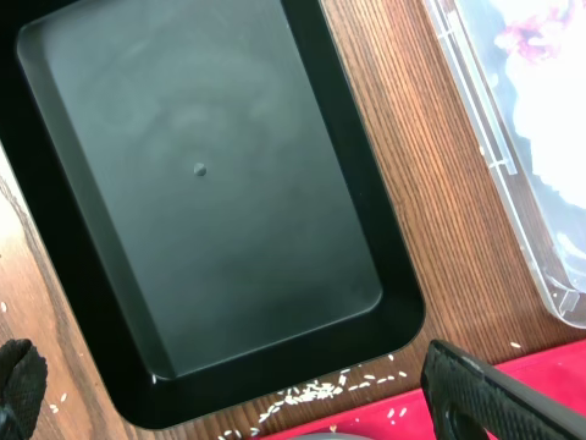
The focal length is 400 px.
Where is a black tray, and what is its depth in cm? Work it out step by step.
Location: (172, 105)
Edges: (38, 225), (357, 111)
Size in the image = √((357 − 38)² + (225 − 111)²) = 339 px
Actual size ≈ 19.3 cm
Depth = focal length × actual size ÷ size in the image = 400 × 19.3 ÷ 339 = 22.8 cm
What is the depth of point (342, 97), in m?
0.223
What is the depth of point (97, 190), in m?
0.260
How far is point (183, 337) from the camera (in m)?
0.268
